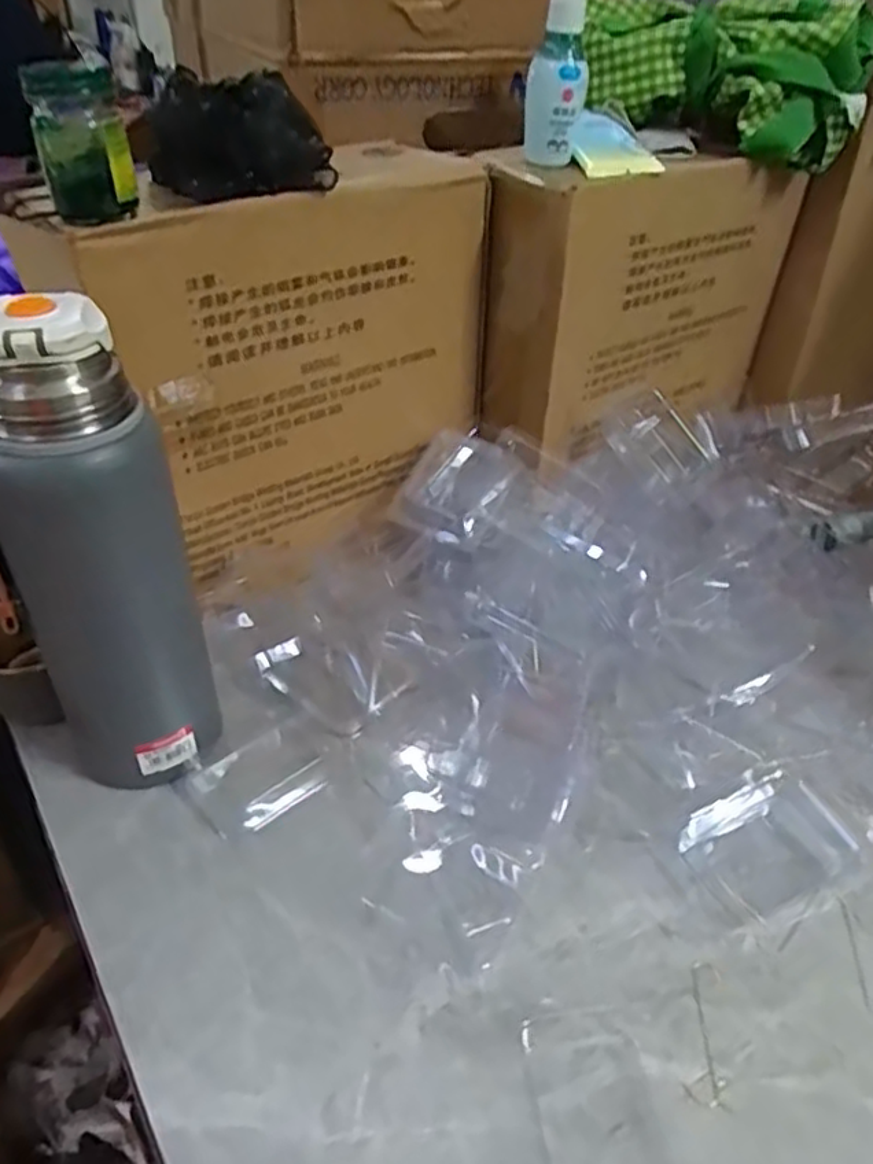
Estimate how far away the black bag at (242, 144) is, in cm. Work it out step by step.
Endpoints: (146, 155), (332, 155)
Physical size ≈ 10.5 cm
Size in pixels = 332 - 146 = 186 px
Focal length ≈ 790 px
Distance = focal length * physical size / size in pixels = 790 * 10.5 / 186 = 44.6 cm
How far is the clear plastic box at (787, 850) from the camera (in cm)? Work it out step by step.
Endpoints: (724, 915), (872, 820)
Physical size ≈ 9.5 cm
Size in pixels = sqrt((872 - 724)^2 + (915 - 820)^2) = 176 px
Distance = focal length * physical size / size in pixels = 790 * 9.5 / 176 = 42.6 cm
